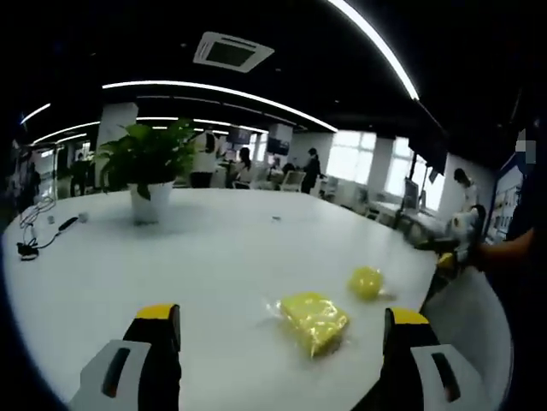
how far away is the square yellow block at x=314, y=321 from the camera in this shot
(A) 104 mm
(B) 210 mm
(B)

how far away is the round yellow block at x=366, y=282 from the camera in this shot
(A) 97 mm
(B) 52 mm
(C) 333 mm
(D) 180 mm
(C)

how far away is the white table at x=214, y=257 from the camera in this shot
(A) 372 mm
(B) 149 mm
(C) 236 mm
(A)

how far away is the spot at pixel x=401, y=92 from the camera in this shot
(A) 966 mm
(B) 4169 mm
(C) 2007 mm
(C)

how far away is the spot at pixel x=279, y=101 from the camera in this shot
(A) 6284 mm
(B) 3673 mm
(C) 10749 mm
(B)

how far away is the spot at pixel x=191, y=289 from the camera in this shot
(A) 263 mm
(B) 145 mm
(A)

